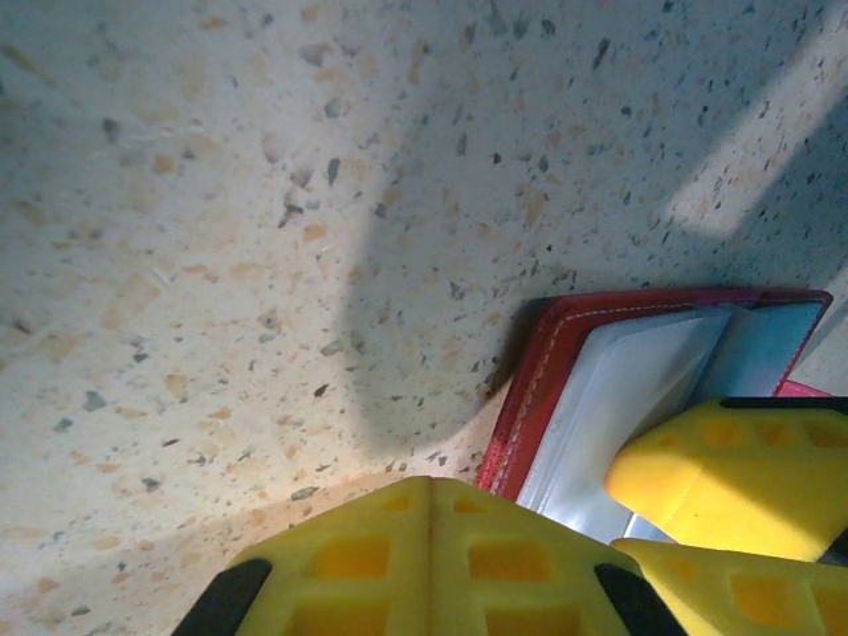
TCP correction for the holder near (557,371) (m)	right by 0.024, then up by 0.017
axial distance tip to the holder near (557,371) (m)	0.018
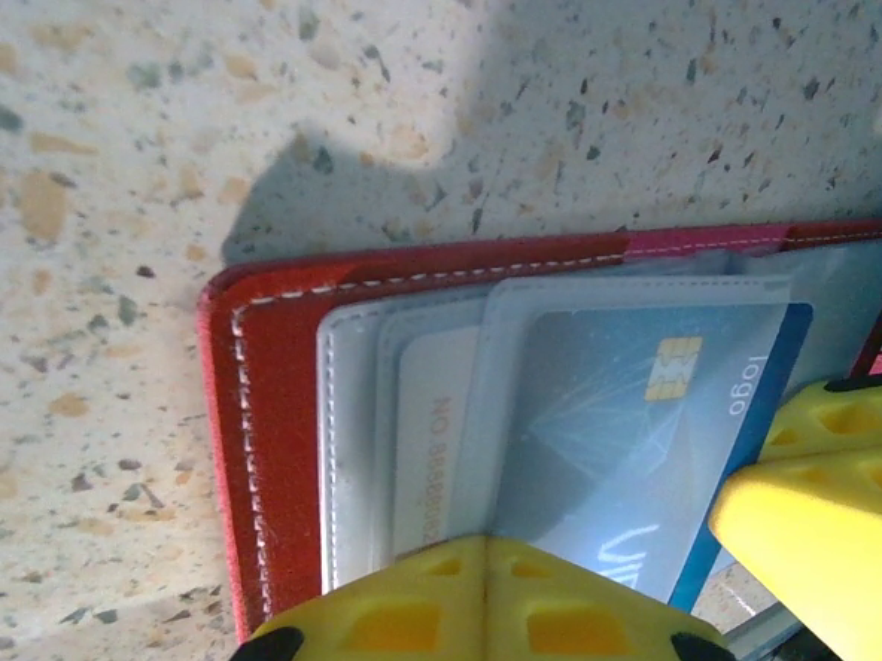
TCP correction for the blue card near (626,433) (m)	right by 0.023, then up by 0.017
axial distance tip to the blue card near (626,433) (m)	0.013
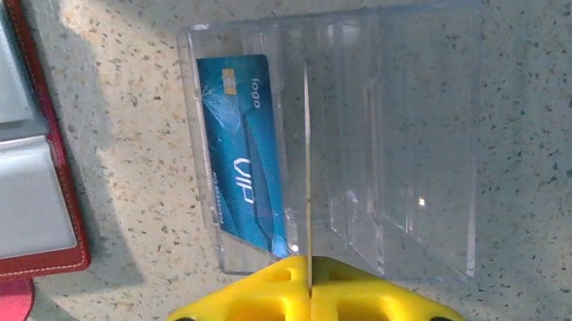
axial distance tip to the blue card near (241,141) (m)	0.074
